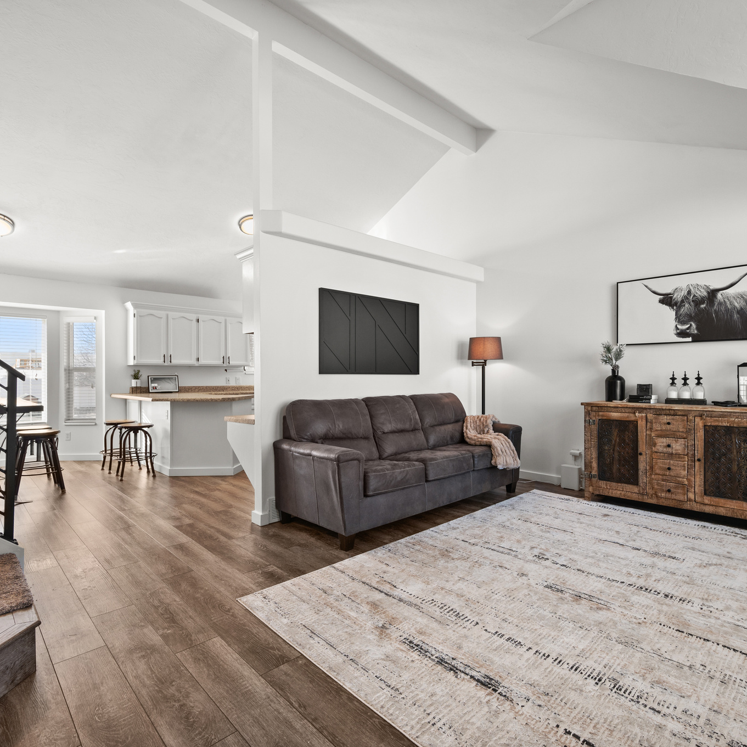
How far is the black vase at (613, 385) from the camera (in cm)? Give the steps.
Edge pixels: (614, 365), (616, 400)
True size ≈ 32.7 cm
Size in the image = √((616 - 614)² + (400 - 365)²) = 35 px
Focal length ≈ 480 px
Distance = focal length × true size / size in the image = 480 × 32.7 / 35 = 448.5 cm
